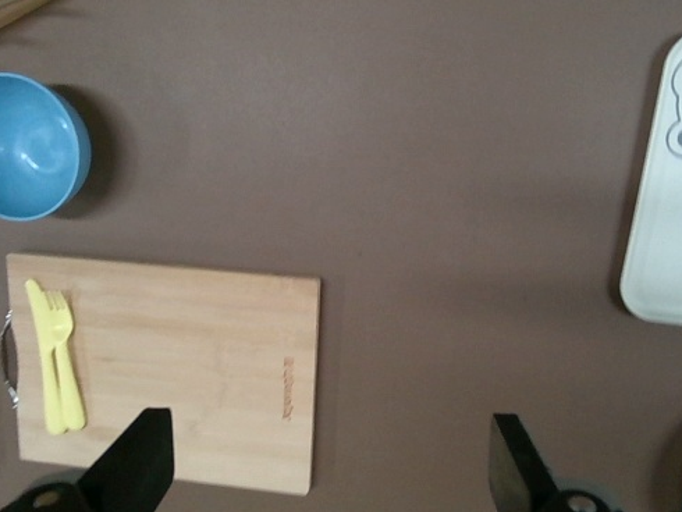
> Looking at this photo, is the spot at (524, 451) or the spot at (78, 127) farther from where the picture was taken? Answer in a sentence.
The spot at (78, 127) is farther.
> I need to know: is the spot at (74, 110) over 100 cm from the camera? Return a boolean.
false
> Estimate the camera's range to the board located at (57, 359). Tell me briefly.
Roughly 58.4 cm.
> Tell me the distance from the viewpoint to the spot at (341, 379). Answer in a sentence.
I'd estimate 56.7 cm.
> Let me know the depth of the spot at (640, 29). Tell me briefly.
46.0 cm or so.
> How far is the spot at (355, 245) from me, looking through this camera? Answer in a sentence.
The depth is 53.5 cm.
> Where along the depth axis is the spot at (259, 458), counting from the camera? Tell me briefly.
Around 58.4 cm.
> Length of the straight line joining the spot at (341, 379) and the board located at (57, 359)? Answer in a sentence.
My estimate is 30.1 cm.
